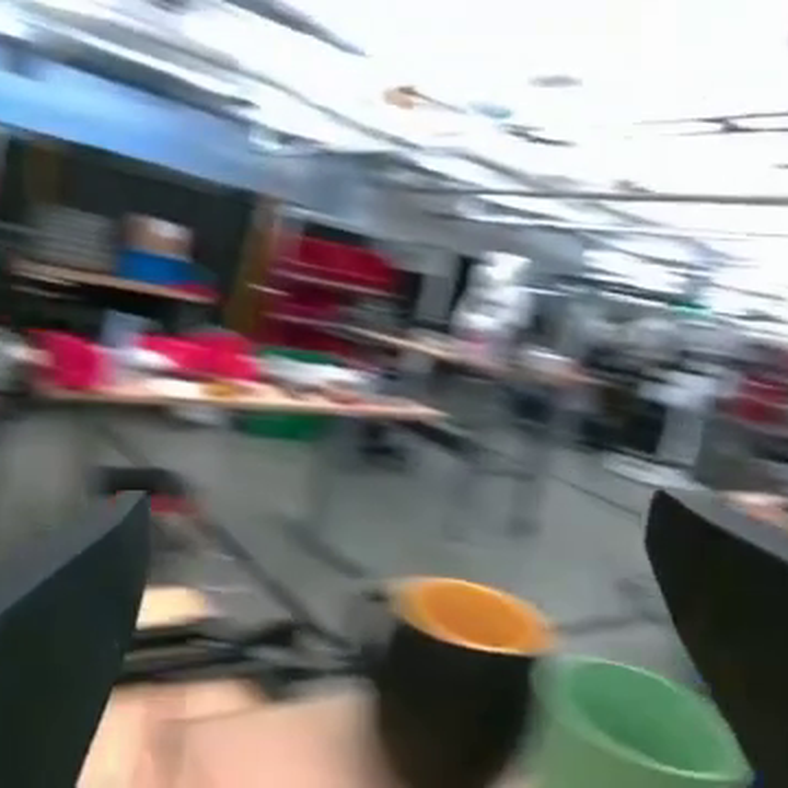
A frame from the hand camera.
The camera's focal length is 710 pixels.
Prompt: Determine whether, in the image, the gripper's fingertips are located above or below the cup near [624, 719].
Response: above

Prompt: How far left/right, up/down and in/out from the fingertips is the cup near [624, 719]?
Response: 133 mm right, 212 mm down and 170 mm forward

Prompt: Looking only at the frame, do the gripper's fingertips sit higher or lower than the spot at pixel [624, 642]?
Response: higher

